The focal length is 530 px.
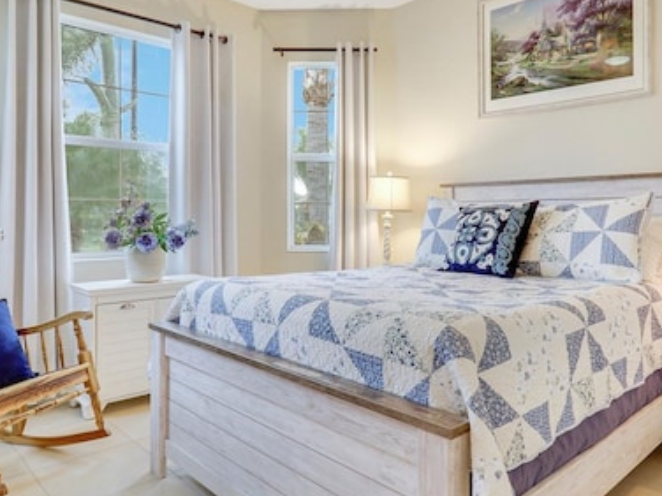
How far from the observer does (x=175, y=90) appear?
362cm

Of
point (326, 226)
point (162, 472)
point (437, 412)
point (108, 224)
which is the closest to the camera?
point (437, 412)

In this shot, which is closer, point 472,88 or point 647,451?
point 647,451

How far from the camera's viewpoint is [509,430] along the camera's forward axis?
1307mm

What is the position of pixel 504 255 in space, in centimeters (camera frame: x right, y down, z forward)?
(82, 4, 249)

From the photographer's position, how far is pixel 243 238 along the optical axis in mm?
4012

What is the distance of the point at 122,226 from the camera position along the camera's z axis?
10.5ft

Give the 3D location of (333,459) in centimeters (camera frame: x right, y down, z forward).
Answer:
(1, 60, 151)

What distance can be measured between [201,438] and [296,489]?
0.57 m

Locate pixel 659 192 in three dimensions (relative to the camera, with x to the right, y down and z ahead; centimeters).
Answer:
(168, -28, 267)

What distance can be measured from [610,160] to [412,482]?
7.75ft

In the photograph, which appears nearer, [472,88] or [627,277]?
[627,277]

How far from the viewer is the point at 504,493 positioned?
1.21 metres

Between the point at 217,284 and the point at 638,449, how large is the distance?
1.75 m

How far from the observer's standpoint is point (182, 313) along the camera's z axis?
7.41ft

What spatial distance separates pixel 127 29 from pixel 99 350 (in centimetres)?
206

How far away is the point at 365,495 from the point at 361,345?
39 cm

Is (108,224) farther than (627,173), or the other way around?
(108,224)

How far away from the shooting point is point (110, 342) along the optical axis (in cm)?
297

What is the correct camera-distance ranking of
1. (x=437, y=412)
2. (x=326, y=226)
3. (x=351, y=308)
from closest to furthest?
(x=437, y=412) → (x=351, y=308) → (x=326, y=226)

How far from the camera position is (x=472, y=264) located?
8.52 feet

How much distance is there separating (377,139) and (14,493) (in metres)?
3.11

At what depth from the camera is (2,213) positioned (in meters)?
2.92
